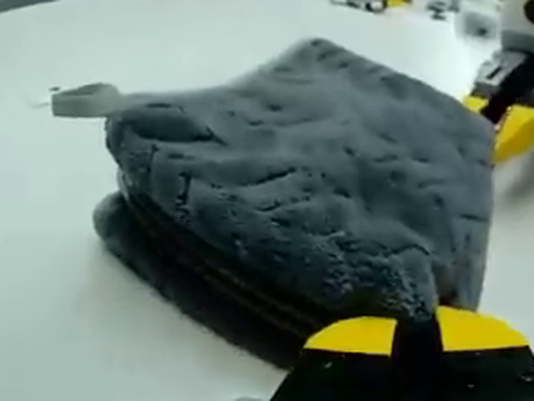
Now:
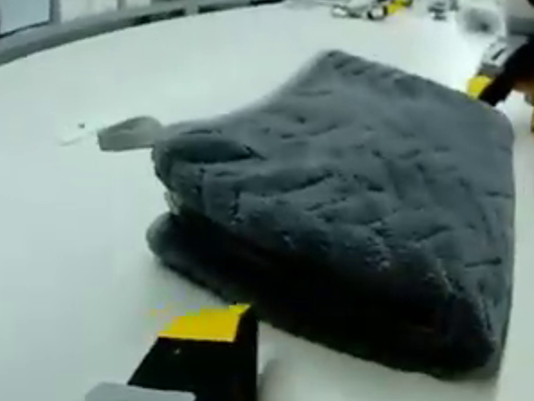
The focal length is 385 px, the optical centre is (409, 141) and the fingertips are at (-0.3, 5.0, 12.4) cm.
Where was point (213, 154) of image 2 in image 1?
[169, 132]
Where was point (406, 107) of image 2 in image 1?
[390, 107]
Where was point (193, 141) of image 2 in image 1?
[150, 115]
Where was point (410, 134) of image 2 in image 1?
[389, 138]
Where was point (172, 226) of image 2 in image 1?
[120, 209]
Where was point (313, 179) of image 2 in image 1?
[274, 174]
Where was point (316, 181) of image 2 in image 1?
[278, 176]
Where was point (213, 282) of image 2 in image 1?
[155, 277]
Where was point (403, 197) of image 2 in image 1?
[371, 206]
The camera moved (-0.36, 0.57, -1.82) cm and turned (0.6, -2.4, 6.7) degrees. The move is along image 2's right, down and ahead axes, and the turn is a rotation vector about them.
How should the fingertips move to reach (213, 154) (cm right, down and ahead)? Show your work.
Match in image 1: (169, 132)
Lens distortion: too large to triangulate
Depth by eye ≈ 14.5 cm
Right of the camera ≈ -8.1 cm
Down from the camera ≈ 0.5 cm
Offset = (right, down, depth) - fingertips = (-8.1, 0.5, 14.5) - (-0.3, 5.0, 12.4) = (-7.8, -4.5, 2.1) cm
Between the fingers? no
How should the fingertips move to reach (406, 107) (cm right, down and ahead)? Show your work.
Match in image 1: (390, 107)
Lens distortion: small
Corrected for the turn = (390, 107) rotated by (-0.6, 2.4, -6.7) degrees = (403, 113)
Shift in y = 113 - 107 = 6 px, too small to triangulate
Depth by eye ≈ 21.7 cm
Right of the camera = (x - centre x) * depth / focal length = (406 - 409) * 21.7 / 385 = -0.2 cm
Down from the camera = (y - centre y) * depth / focal length = (107 - 141) * 21.7 / 385 = -1.9 cm
Offset = (right, down, depth) - fingertips = (-0.2, -1.9, 21.7) - (-0.3, 5.0, 12.4) = (0.1, -6.9, 9.3) cm
Between the fingers? no
